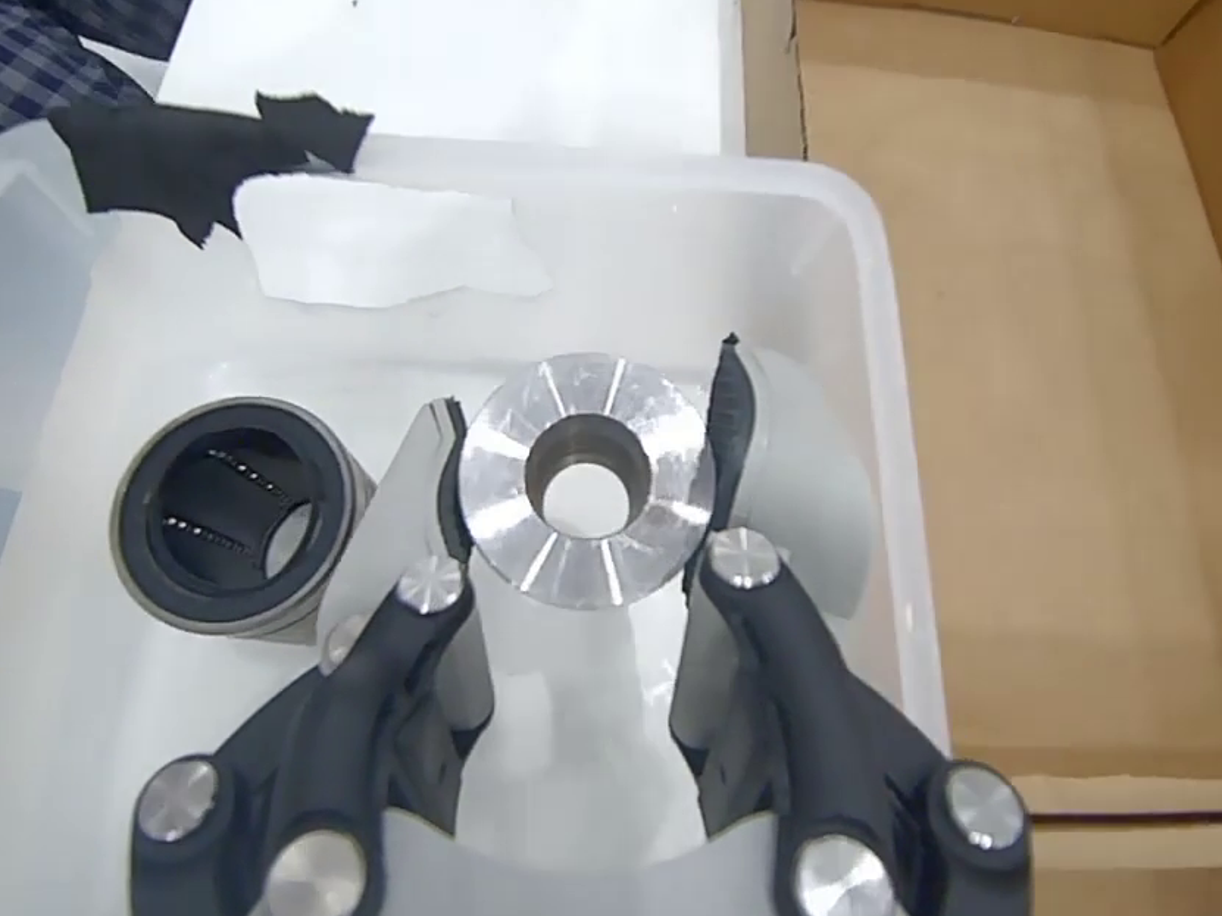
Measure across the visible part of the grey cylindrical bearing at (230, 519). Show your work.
Real size ≈ 5.1 cm
Endpoints: (178, 628), (287, 403)
Size in the image = sqrt((287 - 178)^2 + (628 - 403)^2) = 250 px
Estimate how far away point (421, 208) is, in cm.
16.3
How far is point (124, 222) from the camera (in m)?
0.168
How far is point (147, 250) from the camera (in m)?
0.177
